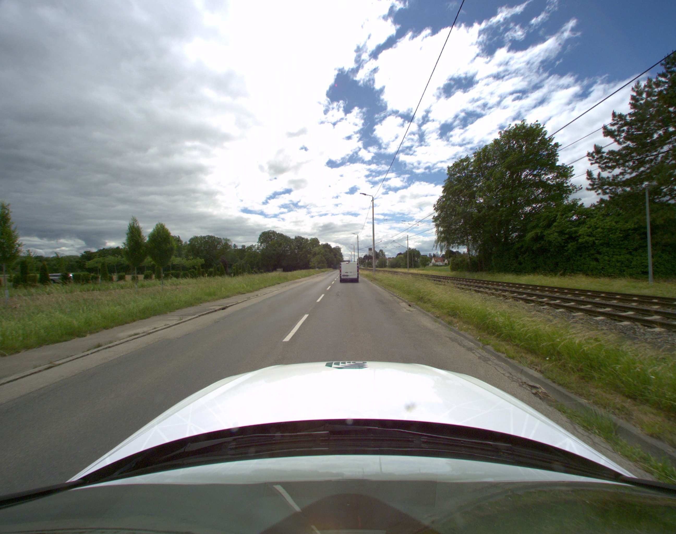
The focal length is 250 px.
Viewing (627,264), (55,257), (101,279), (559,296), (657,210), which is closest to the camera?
(559,296)

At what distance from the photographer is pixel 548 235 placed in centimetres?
2318

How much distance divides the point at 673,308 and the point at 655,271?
1338cm

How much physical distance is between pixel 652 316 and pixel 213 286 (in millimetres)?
17000

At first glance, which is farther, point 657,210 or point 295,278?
point 295,278

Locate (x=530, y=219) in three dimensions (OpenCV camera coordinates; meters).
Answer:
(20.35, -4.95, 27.41)

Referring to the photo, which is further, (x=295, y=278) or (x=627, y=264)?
(x=295, y=278)

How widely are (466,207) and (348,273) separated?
1808 centimetres

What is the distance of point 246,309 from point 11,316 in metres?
5.92

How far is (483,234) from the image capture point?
2976 cm

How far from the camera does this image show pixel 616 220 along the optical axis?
1920cm

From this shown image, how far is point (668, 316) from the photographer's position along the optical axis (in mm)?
7029

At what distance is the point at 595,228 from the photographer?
20523 mm

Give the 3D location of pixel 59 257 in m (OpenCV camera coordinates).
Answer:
(-31.66, -0.86, 28.28)

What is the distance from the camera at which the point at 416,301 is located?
31.7ft

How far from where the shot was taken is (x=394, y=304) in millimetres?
10194

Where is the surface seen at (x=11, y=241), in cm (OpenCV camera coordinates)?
(-1585, -116, 1211)

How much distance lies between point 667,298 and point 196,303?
18.8 metres

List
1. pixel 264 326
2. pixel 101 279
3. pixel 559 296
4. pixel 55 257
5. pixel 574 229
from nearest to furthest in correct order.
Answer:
pixel 264 326 → pixel 559 296 → pixel 574 229 → pixel 101 279 → pixel 55 257

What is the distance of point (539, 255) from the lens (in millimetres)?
26503

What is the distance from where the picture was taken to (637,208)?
59.1 feet

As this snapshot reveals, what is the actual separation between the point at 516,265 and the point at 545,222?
7.07 meters

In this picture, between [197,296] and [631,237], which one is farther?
[631,237]
